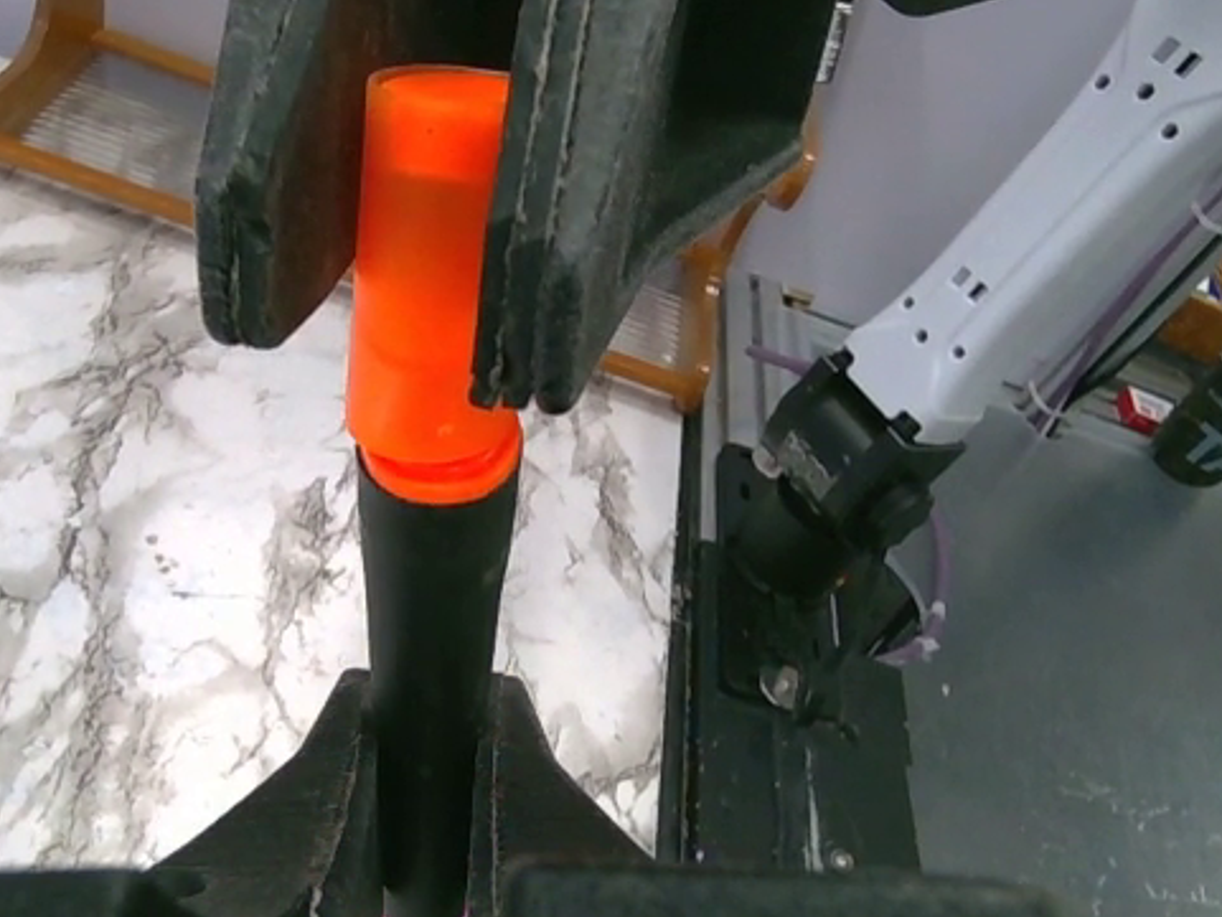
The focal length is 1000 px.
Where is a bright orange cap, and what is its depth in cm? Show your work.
Pixel: (440, 450)
Edge pixels: (434, 69), (434, 501)
Size in the image = 501 - 69 = 432 px
Actual size: about 3.7 cm
Depth = focal length * actual size / size in the image = 1000 * 3.7 / 432 = 8.6 cm
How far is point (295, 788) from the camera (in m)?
0.099
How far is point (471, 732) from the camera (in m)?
0.116
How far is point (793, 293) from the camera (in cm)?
80.6
